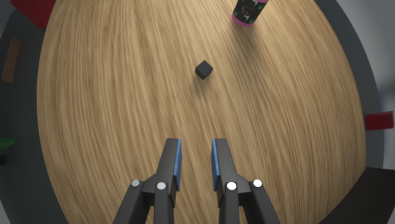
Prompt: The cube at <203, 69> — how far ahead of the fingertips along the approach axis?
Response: Approx. 19.5 cm.

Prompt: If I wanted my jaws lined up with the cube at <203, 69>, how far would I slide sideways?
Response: Roughly 1.4 cm to the right for the cube at <203, 69>.

